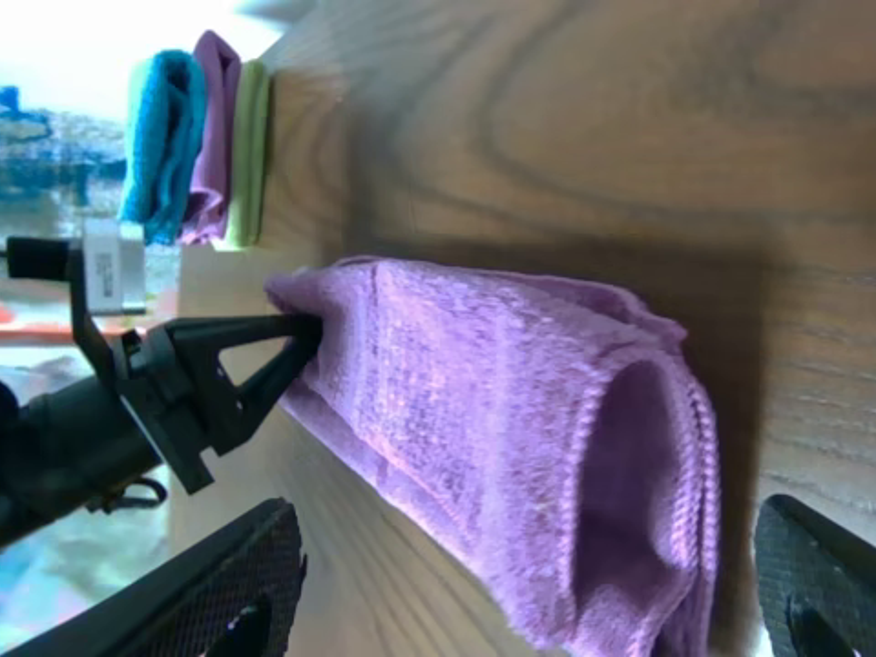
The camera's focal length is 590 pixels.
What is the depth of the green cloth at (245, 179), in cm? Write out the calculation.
Real size ≈ 15.0 cm
Endpoints: (235, 249), (263, 64)
Size in the image = √((263 - 235)² + (249 - 64)²) = 187 px
Distance from the camera = focal length · real size / size in the image = 590 · 15.0 / 187 = 47.3 cm
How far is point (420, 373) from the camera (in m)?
0.230
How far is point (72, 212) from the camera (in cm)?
92.8
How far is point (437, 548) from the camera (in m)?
0.248
